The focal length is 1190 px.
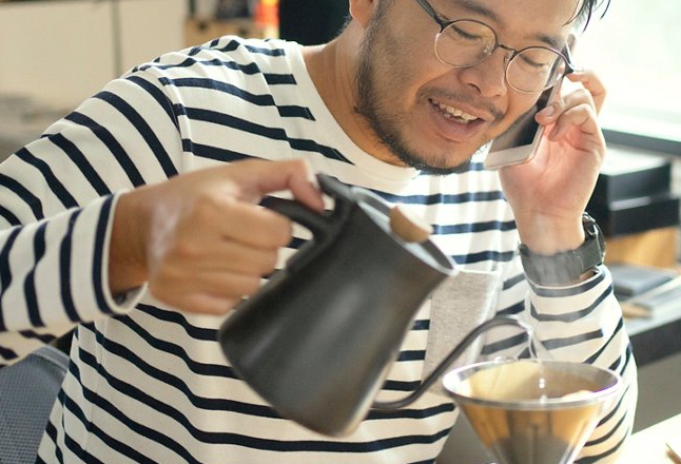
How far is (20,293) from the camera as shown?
3.10 feet

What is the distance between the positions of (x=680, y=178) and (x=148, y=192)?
168 cm

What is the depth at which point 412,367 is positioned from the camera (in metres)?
1.27

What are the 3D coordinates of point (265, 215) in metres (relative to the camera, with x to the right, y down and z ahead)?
(-0.05, -0.01, 0.85)

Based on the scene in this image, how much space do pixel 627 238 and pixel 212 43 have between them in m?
1.01

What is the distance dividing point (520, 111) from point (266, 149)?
272 millimetres

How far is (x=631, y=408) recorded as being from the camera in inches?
53.2

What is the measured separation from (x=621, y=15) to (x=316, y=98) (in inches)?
58.3

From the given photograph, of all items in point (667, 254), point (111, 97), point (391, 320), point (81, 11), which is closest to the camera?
point (391, 320)

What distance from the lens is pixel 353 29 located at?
1308mm

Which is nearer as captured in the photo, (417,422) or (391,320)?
(391,320)

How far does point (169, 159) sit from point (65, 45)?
3.30 metres

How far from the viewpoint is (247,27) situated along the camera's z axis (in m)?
3.06

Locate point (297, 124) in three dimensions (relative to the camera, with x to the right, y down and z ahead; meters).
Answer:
(-0.05, -0.12, 1.29)

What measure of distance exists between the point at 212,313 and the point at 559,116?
24.4 inches

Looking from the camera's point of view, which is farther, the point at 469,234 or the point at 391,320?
the point at 469,234

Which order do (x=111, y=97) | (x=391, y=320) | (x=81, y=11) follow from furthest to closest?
(x=81, y=11) → (x=111, y=97) → (x=391, y=320)

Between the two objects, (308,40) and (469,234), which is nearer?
(469,234)

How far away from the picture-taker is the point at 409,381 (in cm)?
127

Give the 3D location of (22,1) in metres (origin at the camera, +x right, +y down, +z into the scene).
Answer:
(-0.78, -0.57, 2.99)

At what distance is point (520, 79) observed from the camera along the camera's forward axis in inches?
47.2

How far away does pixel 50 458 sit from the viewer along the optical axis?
4.43 ft

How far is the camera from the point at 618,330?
1.35 metres
